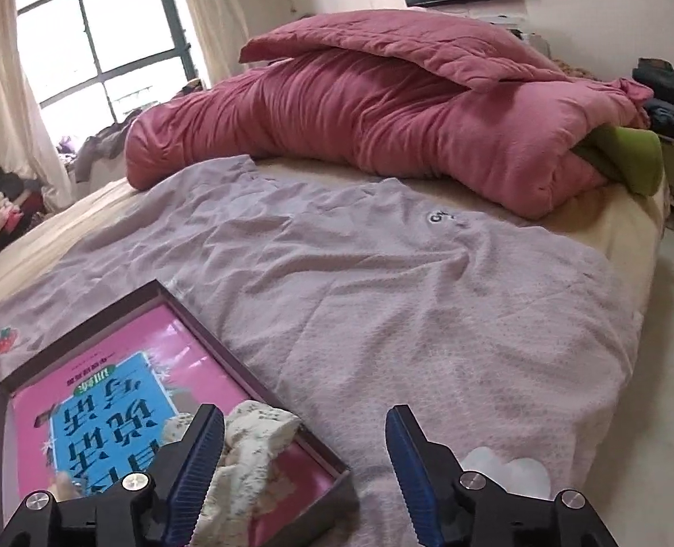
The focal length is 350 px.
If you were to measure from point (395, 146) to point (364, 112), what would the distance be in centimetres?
8.6

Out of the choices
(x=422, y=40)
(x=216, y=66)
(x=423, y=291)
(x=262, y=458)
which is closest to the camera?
(x=262, y=458)

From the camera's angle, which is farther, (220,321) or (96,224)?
(96,224)

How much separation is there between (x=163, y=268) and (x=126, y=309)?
0.097 metres

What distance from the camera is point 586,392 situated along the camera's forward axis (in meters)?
0.183

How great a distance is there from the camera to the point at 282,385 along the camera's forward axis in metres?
0.216

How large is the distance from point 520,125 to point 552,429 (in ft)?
0.981

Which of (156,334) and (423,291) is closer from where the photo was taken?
(423,291)

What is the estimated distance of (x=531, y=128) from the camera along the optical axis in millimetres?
312

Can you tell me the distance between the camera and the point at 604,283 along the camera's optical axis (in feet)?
0.818

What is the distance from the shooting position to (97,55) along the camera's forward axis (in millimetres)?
2419

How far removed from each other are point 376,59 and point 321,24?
158 millimetres

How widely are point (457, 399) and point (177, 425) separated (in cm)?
15.6

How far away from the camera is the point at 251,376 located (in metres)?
0.201

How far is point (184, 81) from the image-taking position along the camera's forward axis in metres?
3.176

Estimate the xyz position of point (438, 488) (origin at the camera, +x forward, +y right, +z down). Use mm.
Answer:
(68, 25, 48)

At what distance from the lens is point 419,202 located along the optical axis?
0.401 m

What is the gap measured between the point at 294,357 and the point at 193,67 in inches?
157.94

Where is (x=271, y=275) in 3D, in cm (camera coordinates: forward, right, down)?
(33.6, -6.2, 0.1)

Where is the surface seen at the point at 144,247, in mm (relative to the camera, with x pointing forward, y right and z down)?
(498, -299, -49)

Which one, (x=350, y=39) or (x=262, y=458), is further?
(x=350, y=39)

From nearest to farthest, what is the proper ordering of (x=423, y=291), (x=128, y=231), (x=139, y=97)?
(x=423, y=291) → (x=128, y=231) → (x=139, y=97)

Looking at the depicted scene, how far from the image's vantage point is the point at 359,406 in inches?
7.61
